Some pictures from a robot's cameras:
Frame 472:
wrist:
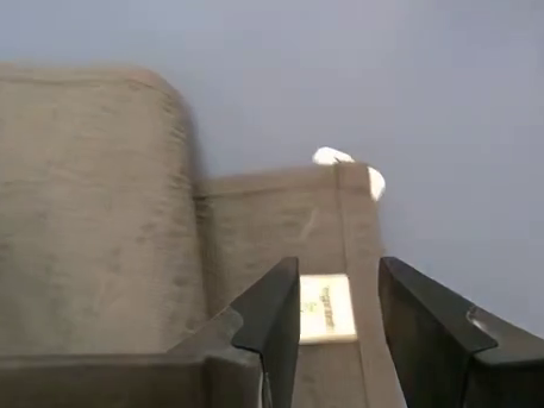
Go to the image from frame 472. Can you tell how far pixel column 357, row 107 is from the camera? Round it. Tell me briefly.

Maybe 21 centimeters.

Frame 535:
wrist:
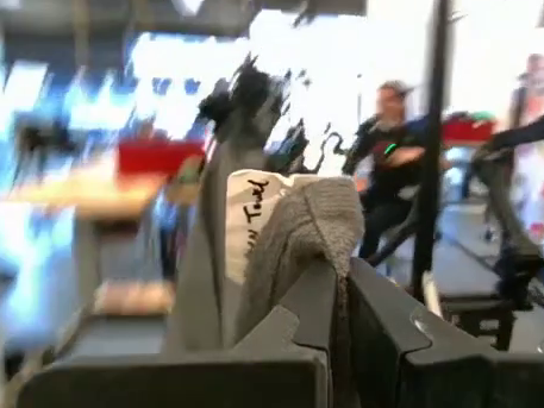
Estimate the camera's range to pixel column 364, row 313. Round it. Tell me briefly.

8 centimeters.

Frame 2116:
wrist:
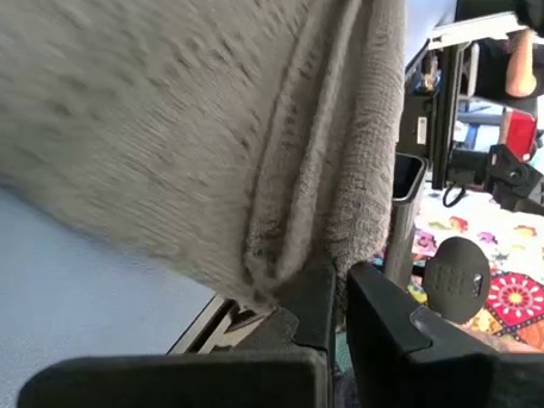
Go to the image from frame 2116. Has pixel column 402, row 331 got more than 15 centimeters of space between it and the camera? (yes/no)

no

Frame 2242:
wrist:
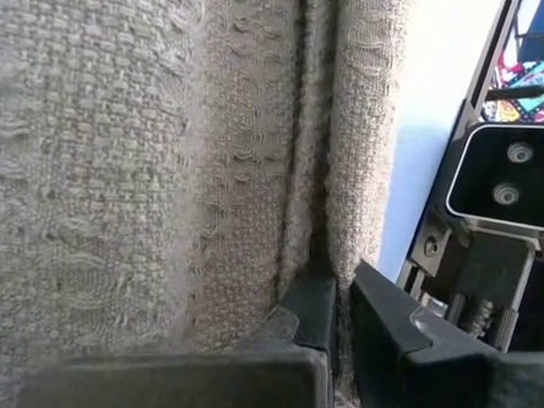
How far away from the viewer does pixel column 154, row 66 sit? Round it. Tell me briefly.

Close to 9 centimeters.

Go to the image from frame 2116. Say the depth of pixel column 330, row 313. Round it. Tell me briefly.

7 centimeters from the camera.

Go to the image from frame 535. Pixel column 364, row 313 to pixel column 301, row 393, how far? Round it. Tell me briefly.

Around 4 centimeters, point to point.

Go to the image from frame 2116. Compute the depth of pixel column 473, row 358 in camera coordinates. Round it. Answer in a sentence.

Its depth is about 4 centimeters.

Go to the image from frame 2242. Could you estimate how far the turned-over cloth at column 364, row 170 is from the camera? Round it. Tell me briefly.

About 9 centimeters.

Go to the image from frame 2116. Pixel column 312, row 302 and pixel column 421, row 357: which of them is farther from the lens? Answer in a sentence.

Pixel column 312, row 302, it's more distant.

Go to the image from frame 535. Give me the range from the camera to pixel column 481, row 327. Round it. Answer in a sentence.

Pixel column 481, row 327 sits about 83 centimeters away.

